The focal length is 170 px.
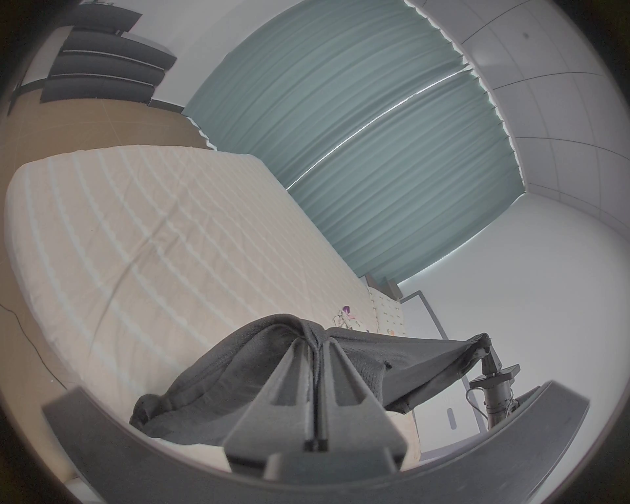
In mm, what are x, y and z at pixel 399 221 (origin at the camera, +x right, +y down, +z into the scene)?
(908, -323, 1686)

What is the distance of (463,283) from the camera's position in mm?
1331

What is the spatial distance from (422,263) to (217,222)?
212.1cm

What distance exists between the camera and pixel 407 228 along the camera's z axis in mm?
1707

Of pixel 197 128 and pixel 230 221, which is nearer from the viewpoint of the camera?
pixel 230 221

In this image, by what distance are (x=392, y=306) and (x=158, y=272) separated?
1739 millimetres

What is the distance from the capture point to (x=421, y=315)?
141.5 centimetres

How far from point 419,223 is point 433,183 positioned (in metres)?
0.456

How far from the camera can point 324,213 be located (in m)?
1.751

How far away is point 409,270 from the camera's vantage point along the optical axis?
6.297 ft

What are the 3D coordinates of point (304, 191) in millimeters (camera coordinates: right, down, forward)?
(-103, -617, 1670)

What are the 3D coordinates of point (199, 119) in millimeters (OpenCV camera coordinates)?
(-1332, -1536, 1416)

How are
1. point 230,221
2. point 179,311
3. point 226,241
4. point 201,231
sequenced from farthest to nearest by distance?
1. point 230,221
2. point 226,241
3. point 201,231
4. point 179,311

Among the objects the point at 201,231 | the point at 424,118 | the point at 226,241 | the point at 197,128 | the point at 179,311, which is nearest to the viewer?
the point at 179,311

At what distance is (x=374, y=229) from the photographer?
5.778ft

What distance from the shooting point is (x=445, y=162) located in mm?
1338

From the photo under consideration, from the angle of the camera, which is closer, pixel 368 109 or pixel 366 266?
pixel 368 109

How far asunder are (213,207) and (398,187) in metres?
1.629

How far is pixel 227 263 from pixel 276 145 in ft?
4.940

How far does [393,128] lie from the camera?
1290mm

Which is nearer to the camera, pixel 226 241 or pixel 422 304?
pixel 226 241

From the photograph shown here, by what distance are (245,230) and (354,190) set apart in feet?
4.265

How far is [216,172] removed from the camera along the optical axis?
0.656 metres
